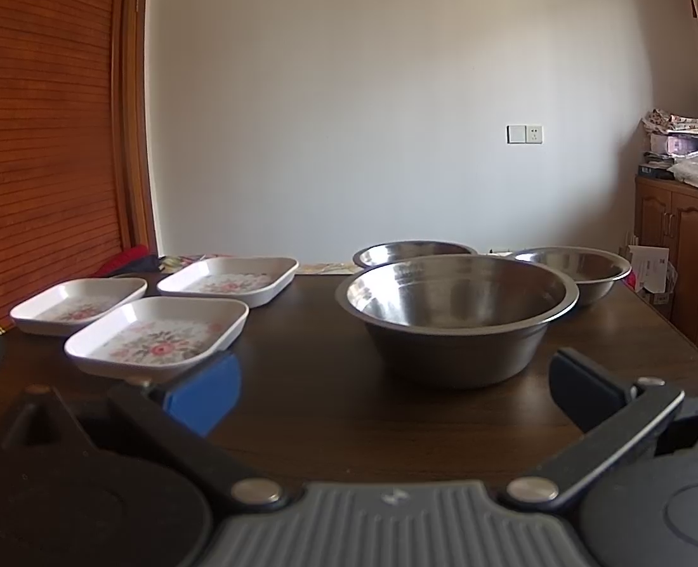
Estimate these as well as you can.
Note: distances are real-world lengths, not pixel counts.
As the crow flies, the spot at pixel [500, 144] to the spot at pixel [613, 149] is 0.59 m.
From the look of it, the spot at pixel [473, 46] is 1.99 m from the camera.
Seen from the camera, the spot at pixel [74, 364] lies at a depth of 0.35 m.
